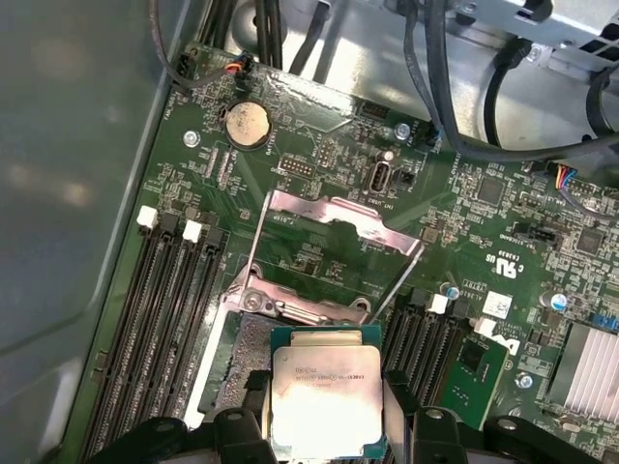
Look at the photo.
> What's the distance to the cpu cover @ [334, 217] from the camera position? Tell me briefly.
Depth: 18.6cm.
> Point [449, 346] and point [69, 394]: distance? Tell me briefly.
Straight line: 18.5cm.
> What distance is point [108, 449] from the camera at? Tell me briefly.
I'd say 9.2cm.
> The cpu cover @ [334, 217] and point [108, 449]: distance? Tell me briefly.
Straight line: 12.7cm.
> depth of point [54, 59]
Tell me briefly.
Its depth is about 10.4cm.
